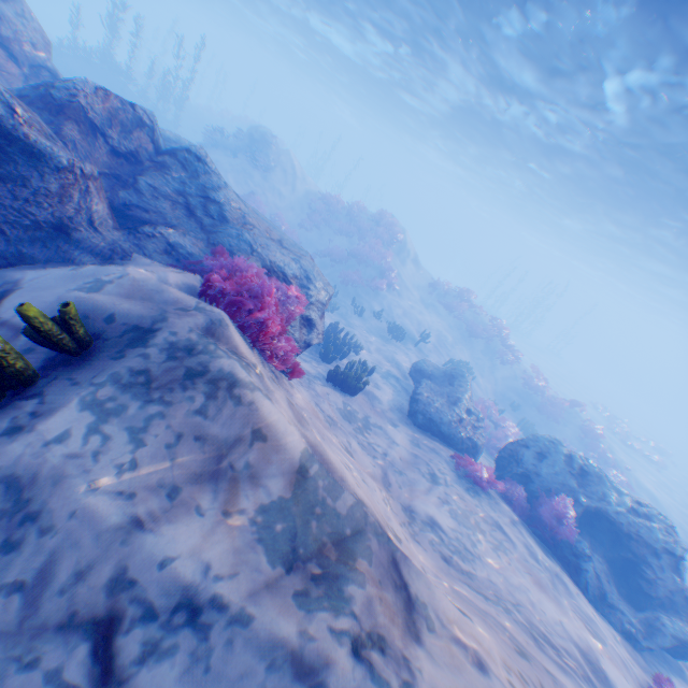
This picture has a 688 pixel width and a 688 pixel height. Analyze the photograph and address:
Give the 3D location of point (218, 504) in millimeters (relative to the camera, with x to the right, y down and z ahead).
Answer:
(-1024, 1314, 2812)

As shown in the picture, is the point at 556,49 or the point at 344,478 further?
the point at 556,49

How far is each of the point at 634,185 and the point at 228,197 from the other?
21.8 metres

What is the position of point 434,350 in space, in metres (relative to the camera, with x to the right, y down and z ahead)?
(5.15, 0.40, 19.50)

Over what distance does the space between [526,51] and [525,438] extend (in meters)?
15.0

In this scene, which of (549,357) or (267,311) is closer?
(267,311)

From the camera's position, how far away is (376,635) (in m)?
2.50

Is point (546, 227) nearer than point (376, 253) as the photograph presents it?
No

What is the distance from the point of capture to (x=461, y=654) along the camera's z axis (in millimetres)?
2848

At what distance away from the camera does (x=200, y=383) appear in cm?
322

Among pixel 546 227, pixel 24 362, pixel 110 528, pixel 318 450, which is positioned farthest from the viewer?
pixel 546 227

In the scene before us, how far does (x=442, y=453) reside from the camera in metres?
9.37

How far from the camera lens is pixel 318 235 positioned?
23312mm

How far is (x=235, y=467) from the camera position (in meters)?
3.07

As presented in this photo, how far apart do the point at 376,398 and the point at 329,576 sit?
829 cm

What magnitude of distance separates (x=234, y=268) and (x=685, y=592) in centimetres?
1329

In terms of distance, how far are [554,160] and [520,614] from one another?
25847mm

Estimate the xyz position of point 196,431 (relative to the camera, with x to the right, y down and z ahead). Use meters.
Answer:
(-1.30, 0.77, 3.02)

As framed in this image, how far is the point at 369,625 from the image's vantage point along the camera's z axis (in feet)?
8.25

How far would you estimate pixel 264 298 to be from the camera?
15.5 feet

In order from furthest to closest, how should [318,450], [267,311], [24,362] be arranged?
[267,311], [318,450], [24,362]

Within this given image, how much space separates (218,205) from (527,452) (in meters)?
10.8

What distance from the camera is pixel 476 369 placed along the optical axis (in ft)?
70.0
